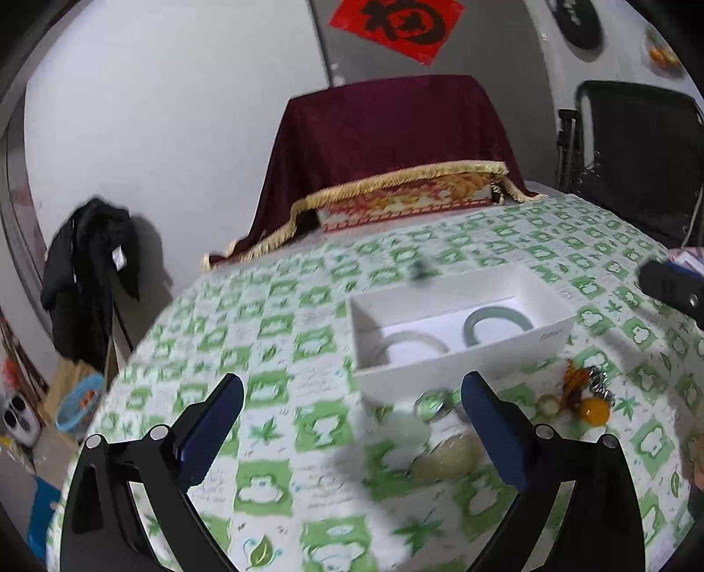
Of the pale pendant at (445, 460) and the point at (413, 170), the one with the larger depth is the point at (413, 170).
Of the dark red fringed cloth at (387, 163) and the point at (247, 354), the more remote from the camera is the dark red fringed cloth at (387, 163).
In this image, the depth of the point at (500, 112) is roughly 0.608 m.
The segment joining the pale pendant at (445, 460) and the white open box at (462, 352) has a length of 0.073 m.
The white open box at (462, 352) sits 0.168 m from the camera.
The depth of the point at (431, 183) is 0.521 m.
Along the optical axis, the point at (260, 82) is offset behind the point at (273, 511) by 0.427 m.
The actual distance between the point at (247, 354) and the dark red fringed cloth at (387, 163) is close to 0.441 m.
